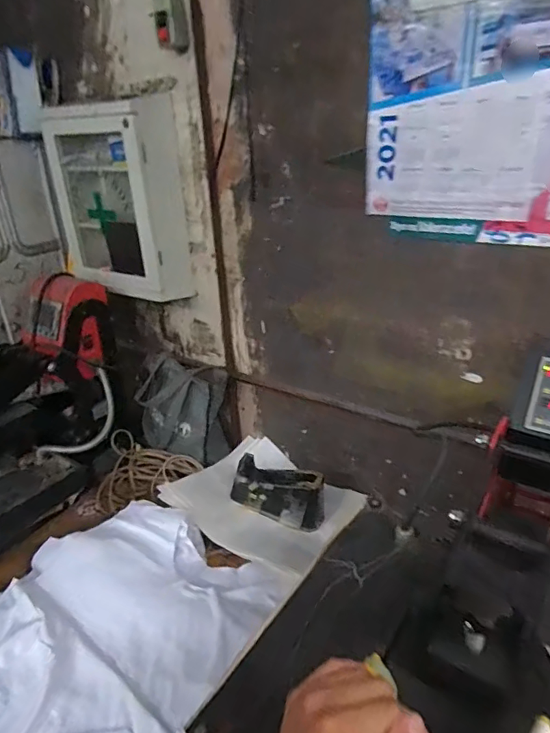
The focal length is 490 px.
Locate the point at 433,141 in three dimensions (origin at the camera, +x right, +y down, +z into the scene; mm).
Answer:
(248, -351, 767)

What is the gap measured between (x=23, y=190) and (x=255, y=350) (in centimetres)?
67.0

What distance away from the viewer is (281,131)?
0.89 metres

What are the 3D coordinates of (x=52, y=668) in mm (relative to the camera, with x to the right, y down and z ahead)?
(-331, 451, 733)

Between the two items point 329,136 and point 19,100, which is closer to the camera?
point 329,136

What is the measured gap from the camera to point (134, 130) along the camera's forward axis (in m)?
0.94

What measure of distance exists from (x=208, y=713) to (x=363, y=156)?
0.81 meters

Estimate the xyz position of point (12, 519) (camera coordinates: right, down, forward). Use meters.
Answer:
(-0.487, 0.284, 0.913)

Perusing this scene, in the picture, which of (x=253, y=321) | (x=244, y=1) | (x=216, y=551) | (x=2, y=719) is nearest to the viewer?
(x=2, y=719)

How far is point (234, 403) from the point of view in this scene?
121.9 cm

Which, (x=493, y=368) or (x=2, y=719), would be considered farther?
(x=493, y=368)

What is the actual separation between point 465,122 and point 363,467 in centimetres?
70.0

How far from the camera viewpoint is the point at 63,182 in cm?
111.7

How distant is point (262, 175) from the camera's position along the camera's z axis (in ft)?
3.10

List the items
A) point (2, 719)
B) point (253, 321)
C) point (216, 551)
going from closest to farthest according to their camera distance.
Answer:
1. point (2, 719)
2. point (216, 551)
3. point (253, 321)

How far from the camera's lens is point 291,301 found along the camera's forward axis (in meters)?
1.04

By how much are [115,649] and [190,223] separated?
83.3 cm

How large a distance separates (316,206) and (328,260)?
4.08 inches

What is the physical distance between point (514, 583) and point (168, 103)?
3.278 feet

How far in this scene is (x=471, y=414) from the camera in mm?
902

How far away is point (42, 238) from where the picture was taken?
4.122 ft

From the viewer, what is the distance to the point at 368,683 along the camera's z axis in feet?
1.10

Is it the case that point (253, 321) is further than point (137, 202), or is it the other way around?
point (253, 321)
